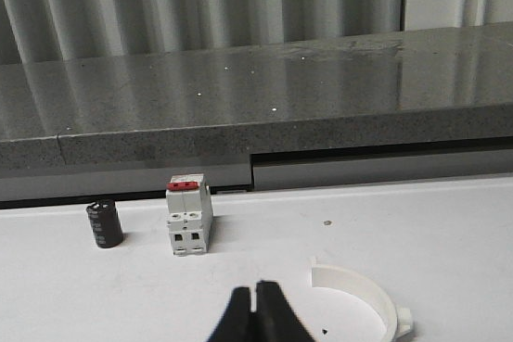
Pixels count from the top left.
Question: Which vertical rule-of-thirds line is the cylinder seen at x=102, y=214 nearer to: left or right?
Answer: Left.

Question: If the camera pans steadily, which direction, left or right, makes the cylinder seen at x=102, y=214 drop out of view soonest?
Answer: Right.

